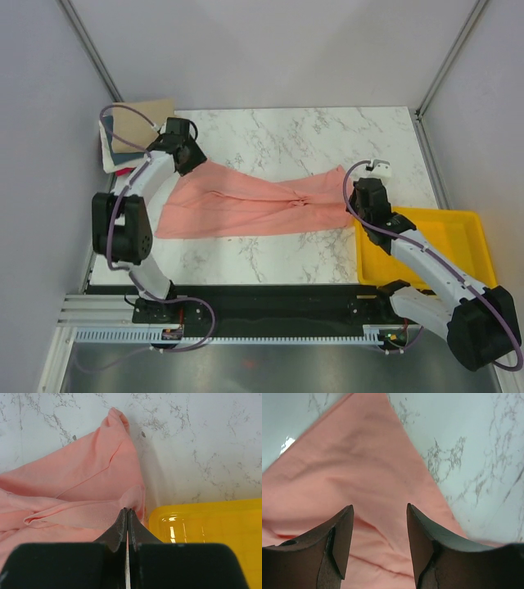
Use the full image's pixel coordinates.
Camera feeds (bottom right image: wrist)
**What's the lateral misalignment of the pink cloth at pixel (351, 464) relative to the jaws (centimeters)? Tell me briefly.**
Probably 3.7 centimeters to the left.

